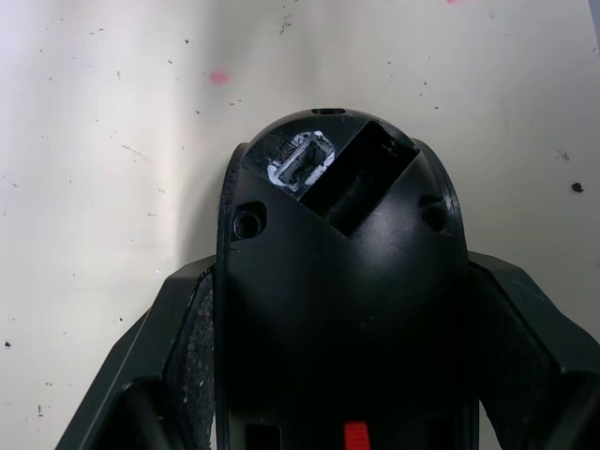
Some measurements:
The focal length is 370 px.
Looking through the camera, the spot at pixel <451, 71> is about 4.6 inches away.
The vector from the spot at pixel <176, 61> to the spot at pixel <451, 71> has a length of 3.5 inches.
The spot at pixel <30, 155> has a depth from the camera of 4.4 inches.
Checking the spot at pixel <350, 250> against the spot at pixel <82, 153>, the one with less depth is the spot at pixel <350, 250>.
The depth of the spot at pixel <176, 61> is 4.7 inches.
